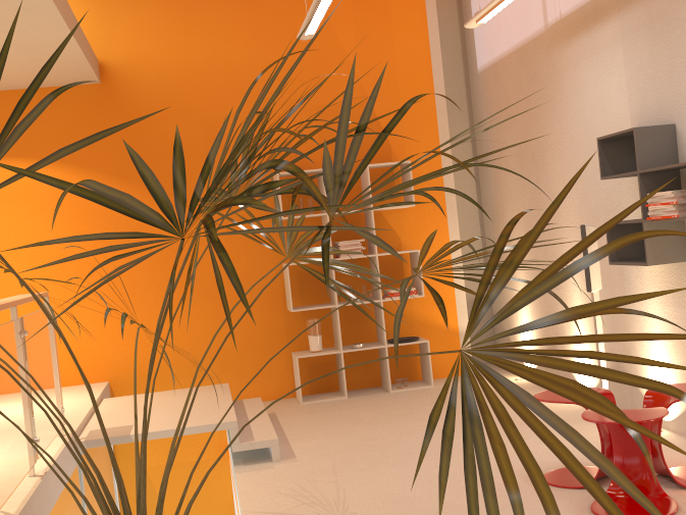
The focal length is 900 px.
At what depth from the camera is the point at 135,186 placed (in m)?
7.92

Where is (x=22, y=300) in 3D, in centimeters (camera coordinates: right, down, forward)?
(-170, 23, 479)

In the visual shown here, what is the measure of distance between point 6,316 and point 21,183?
116 centimetres

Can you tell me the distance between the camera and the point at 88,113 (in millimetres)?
7862

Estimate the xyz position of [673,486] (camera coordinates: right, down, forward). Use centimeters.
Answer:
(164, 114, 449)

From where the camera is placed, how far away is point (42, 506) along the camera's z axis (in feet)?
14.6

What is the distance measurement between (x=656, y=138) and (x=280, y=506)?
2.93 m

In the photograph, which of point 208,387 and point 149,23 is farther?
point 149,23

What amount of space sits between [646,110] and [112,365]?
492 centimetres

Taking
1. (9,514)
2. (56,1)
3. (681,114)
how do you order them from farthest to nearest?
(56,1)
(681,114)
(9,514)

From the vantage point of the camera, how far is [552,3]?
21.7 feet

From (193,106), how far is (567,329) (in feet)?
12.3

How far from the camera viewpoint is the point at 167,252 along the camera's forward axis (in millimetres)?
7976

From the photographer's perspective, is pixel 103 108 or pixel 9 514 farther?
pixel 103 108

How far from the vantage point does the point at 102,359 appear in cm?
790

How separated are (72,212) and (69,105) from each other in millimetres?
930

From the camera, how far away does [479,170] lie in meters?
8.71

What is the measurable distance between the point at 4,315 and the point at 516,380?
445cm

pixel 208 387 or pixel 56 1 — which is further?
pixel 208 387

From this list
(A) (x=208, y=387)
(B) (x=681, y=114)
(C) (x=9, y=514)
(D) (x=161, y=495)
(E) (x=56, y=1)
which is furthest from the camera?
(A) (x=208, y=387)

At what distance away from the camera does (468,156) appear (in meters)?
8.92

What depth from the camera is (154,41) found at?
26.1 ft

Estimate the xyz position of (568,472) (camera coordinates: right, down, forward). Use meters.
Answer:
(1.21, 1.16, 4.89)
